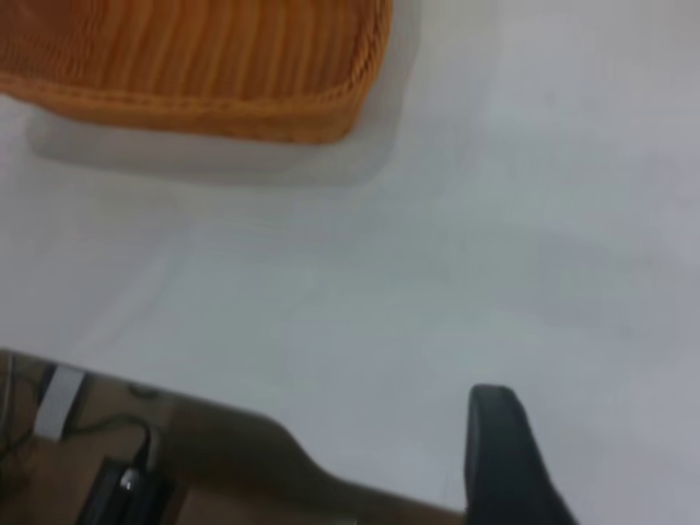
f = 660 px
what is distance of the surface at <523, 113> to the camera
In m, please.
Around 0.480m.

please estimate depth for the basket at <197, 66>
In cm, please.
Around 52.6cm.

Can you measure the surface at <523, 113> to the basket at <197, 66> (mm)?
Around 253mm.

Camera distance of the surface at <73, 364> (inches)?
Around 17.8in.

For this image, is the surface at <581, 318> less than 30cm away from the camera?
Nope.

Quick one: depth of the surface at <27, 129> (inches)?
Around 20.8in.

